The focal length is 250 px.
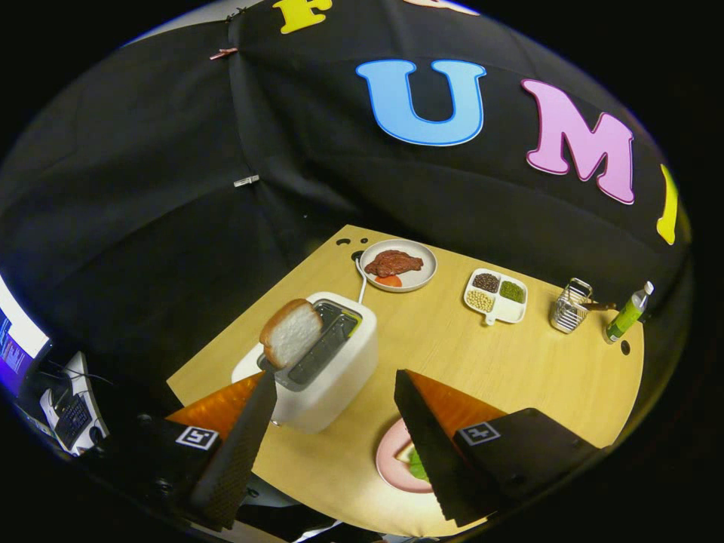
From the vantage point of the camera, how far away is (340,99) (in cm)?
53.2

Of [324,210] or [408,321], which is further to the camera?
[324,210]

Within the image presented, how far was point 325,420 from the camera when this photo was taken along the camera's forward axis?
0.990ft

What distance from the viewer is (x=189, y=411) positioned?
0.242ft

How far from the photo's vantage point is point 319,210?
935mm

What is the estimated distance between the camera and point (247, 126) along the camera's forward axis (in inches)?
26.71

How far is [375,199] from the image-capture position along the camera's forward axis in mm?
763

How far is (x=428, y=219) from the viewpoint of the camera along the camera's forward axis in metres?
0.71

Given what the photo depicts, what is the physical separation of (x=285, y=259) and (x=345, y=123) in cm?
71.2

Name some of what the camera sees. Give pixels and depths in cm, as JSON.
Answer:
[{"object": "tan-crusted white bread slice", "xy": [291, 332], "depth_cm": 26.8}, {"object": "pink round plate", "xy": [392, 461], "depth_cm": 26.3}, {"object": "pale wooden table", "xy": [526, 362], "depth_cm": 39.0}, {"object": "white box-shaped toaster", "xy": [330, 369], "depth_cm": 26.7}]

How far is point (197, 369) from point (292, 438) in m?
0.30

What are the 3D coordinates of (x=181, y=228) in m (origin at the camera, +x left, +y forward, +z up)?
(0.590, 0.648, 0.175)

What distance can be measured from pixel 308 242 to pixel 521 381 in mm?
958

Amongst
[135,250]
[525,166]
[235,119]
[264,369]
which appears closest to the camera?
[264,369]

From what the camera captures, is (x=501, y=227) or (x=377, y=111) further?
(x=501, y=227)

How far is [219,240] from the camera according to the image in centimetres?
78.7

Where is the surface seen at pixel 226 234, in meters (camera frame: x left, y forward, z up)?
(0.496, 0.809, 0.162)

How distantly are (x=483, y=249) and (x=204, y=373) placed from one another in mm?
829
